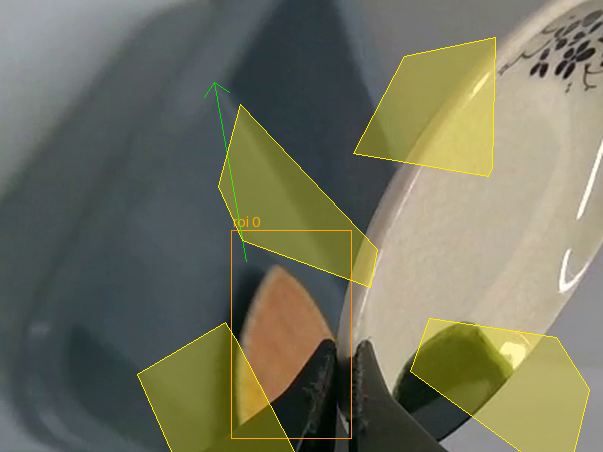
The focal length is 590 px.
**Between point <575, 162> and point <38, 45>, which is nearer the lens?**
Point <575, 162>.

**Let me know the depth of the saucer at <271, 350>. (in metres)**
0.589 metres.

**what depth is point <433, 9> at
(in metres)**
0.503 metres.

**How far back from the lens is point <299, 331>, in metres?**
0.644 metres.

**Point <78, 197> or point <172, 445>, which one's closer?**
Point <78, 197>.

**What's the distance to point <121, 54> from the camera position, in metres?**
0.453 metres.

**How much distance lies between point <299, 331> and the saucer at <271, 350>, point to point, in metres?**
0.063 metres.

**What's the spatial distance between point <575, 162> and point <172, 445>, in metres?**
0.419 metres.

